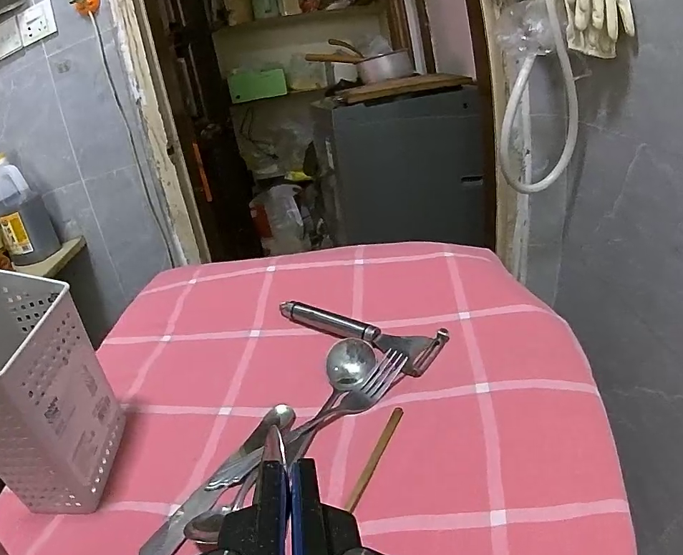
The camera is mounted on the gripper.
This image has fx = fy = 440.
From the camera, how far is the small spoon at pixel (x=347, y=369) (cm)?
35.1 centimeters.
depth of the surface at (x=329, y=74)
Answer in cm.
Depth: 188.2 centimeters.
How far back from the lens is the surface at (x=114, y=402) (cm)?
Looks like 32.1 centimeters.
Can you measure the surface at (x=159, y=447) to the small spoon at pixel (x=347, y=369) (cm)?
Roughly 16.4 centimeters in a straight line.
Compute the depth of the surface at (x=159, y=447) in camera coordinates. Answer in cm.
30.6 centimeters, roughly.
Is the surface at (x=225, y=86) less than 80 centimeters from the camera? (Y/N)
N
